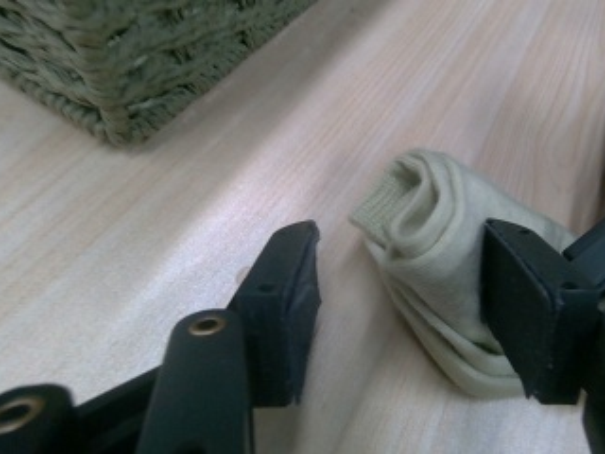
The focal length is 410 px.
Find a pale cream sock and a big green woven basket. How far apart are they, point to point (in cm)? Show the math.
Pale cream sock: at (430, 205), depth ≈ 9.3 cm
Big green woven basket: at (114, 61), depth ≈ 9.6 cm
Difference in the image plane ≈ 8.2 cm
Depth difference = 9.6 − 9.3 = 0.3 cm
Straight-line distance = √(difference in the image plane² + depth difference²) = √(8.2² + 0.3²) = 8.2 cm
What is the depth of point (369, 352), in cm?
11.3
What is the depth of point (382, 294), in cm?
12.2
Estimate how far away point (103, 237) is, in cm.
10.8
